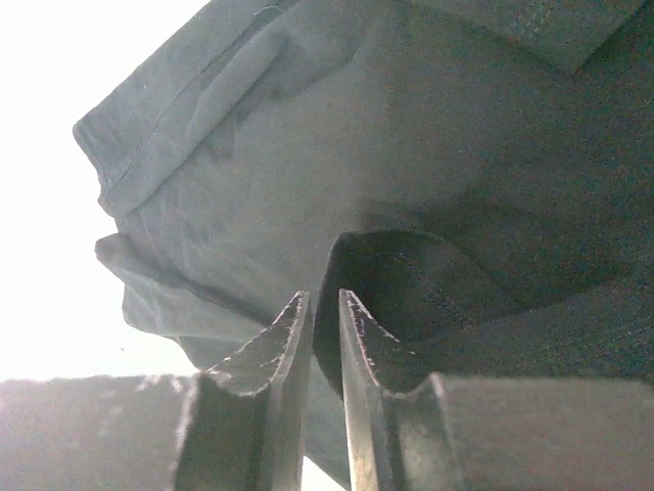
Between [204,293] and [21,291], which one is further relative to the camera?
[21,291]

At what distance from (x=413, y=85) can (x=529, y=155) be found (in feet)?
0.17

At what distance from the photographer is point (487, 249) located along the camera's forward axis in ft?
0.52

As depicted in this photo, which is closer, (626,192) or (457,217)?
(626,192)

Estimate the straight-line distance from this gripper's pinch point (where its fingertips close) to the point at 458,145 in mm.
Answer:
77

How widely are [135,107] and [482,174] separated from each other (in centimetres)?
29.6

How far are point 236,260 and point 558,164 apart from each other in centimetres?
23.2

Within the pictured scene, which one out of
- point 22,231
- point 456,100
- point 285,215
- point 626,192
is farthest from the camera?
point 22,231

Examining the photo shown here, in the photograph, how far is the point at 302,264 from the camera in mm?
252

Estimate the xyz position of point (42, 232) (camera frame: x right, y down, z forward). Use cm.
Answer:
(-48.5, -3.1, 66.9)

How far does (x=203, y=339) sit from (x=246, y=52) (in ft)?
0.88

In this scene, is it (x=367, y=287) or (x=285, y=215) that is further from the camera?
(x=285, y=215)

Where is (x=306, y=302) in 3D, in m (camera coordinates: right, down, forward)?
(-0.007, 0.017, 0.129)

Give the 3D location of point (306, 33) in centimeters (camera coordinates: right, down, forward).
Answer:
(-1.0, -9.7, 17.7)

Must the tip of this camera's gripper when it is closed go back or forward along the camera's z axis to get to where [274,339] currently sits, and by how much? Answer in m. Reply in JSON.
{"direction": "back", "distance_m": 0.053}

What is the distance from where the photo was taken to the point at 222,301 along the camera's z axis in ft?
1.10

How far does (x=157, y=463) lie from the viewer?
0.03 m

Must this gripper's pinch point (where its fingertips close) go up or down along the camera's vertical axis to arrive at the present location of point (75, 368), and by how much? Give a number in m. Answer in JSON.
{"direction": "down", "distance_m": 0.208}

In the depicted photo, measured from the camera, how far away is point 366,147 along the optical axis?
0.18 m

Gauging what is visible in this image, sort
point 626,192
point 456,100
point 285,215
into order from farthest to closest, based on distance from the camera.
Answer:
point 285,215, point 456,100, point 626,192

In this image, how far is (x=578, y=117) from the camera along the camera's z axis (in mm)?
123

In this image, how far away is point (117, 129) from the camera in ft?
1.22

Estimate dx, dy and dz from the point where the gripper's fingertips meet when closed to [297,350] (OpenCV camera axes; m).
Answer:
(-0.006, 0.007, -0.050)

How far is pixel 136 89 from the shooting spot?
31.8 cm

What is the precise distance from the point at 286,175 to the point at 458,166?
101 millimetres

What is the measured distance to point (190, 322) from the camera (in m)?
0.37

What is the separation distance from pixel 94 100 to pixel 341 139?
1.119 ft
